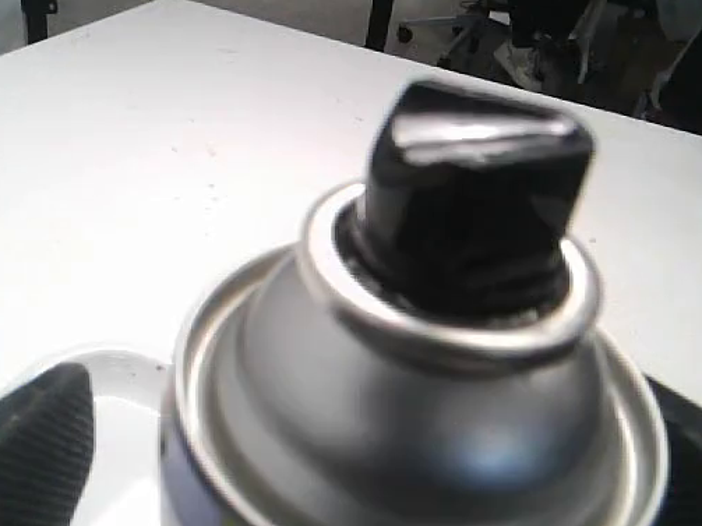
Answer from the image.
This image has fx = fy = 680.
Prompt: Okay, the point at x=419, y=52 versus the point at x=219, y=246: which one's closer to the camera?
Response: That's the point at x=219, y=246.

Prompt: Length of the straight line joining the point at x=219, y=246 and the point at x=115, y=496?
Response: Roughly 0.141 metres in a straight line.

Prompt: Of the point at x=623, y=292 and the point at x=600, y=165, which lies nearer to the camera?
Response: The point at x=623, y=292 is closer to the camera.

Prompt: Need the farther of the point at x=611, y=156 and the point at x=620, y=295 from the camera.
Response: The point at x=611, y=156 is the farther one.

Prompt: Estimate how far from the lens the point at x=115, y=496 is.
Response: 0.205 metres from the camera.

